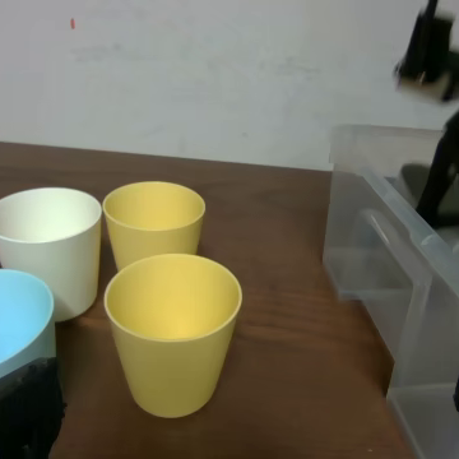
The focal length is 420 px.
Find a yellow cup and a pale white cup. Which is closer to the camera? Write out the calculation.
Yellow cup: at (174, 297), depth ≈ 27.3 cm
Pale white cup: at (42, 222), depth ≈ 32.5 cm
Compare the depths: 27.3 < 32.5
Answer: yellow cup
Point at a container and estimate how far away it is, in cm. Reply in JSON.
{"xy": [450, 306], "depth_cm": 20.0}
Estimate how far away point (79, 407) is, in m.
0.260
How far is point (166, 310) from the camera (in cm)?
27.5
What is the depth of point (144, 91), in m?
0.551
